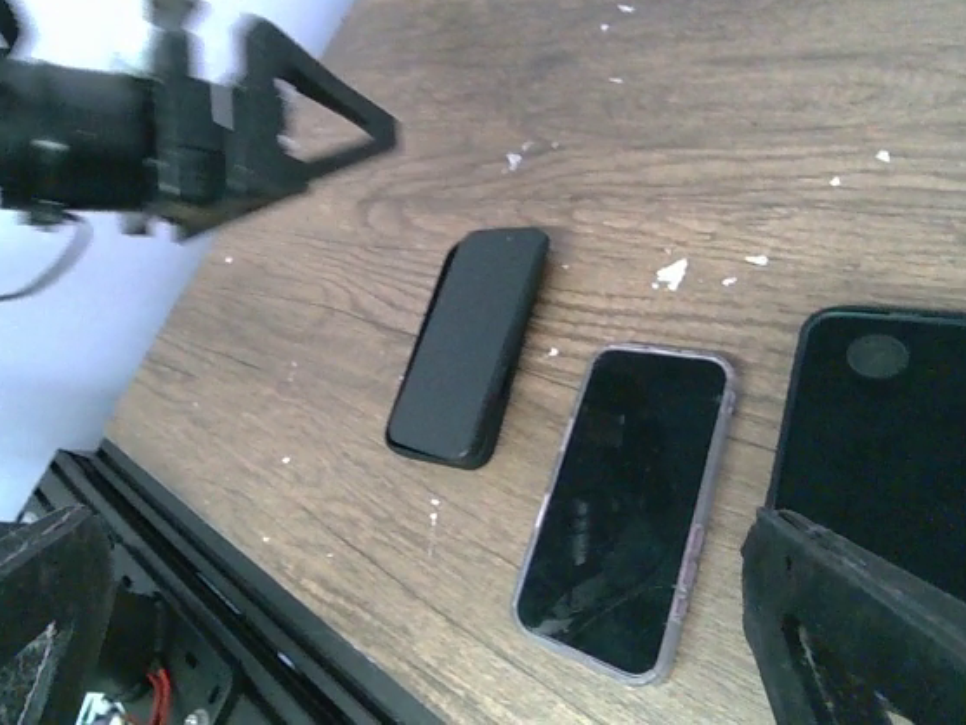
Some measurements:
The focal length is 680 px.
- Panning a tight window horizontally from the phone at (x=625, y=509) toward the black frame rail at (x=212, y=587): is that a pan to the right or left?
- left
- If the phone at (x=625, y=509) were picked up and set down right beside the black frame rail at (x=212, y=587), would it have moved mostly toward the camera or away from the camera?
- away from the camera
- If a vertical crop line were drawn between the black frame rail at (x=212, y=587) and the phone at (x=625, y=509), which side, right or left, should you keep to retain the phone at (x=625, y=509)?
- right
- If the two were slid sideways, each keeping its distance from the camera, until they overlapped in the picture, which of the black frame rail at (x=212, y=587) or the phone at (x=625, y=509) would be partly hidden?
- the black frame rail
